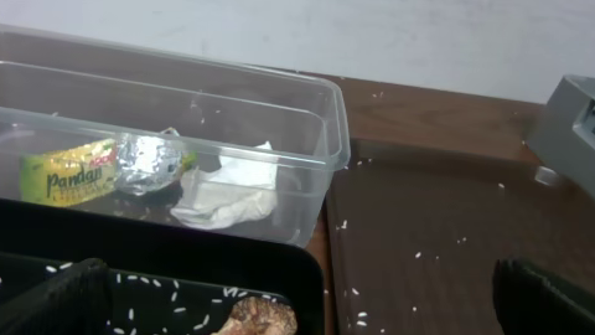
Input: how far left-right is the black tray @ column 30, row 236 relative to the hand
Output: 17.8 cm to the left
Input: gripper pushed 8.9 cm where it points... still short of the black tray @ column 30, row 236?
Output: yes
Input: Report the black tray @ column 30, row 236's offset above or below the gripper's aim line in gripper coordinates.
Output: 10.1 cm down
